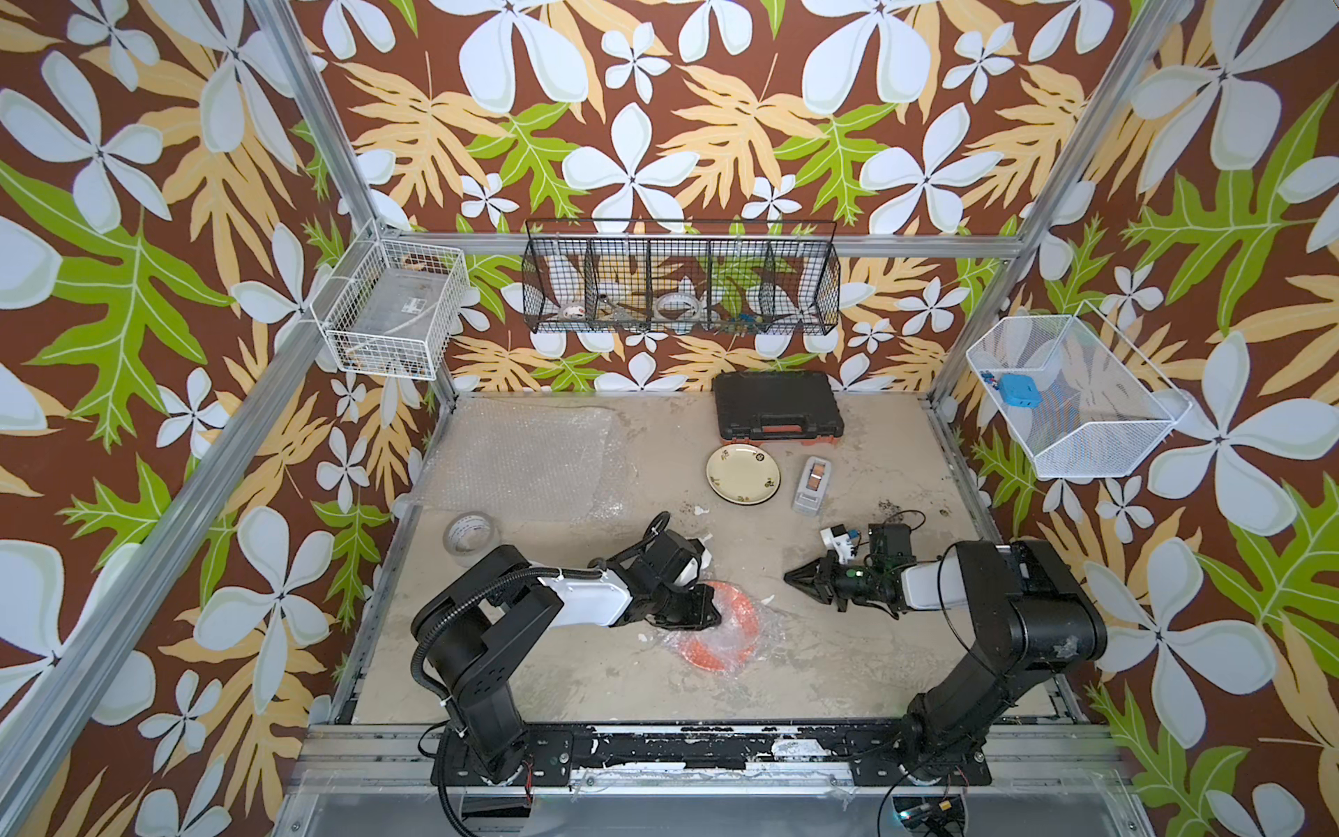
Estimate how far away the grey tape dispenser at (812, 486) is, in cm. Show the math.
Physical size ≈ 12.3 cm
Opposite edges: (804, 514), (820, 457)
Size in pixels = √((820 - 804)² + (514 - 457)²) = 59 px
Focal length ≈ 510 px
Distance from the camera = focal length · physical size / size in pixels = 510 · 12.3 / 59 = 106.3 cm
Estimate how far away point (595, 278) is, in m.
0.995
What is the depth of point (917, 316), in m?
1.097
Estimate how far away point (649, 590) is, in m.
0.728
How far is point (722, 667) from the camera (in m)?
0.817
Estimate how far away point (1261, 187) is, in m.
0.577
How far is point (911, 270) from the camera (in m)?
1.006
